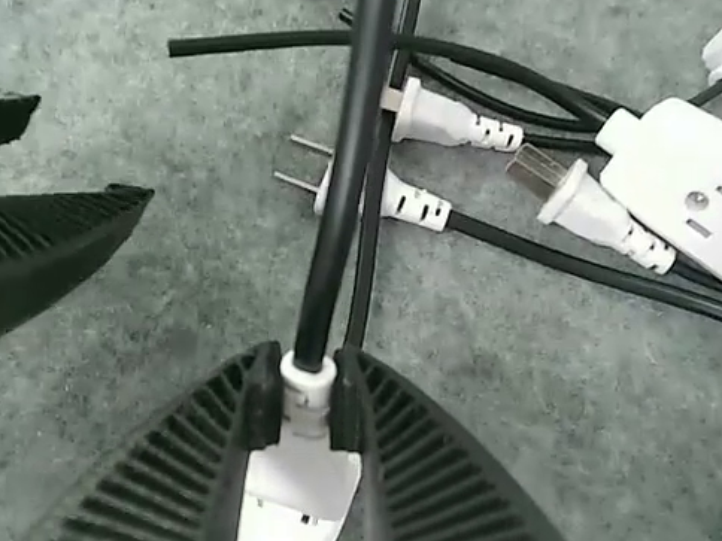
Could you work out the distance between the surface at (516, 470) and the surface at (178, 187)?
Just about 12.5 cm.
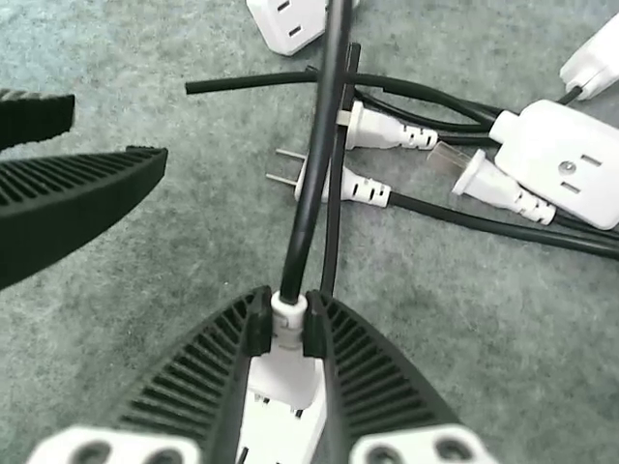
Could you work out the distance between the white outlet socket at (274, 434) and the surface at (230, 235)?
Just about 7.8 cm.
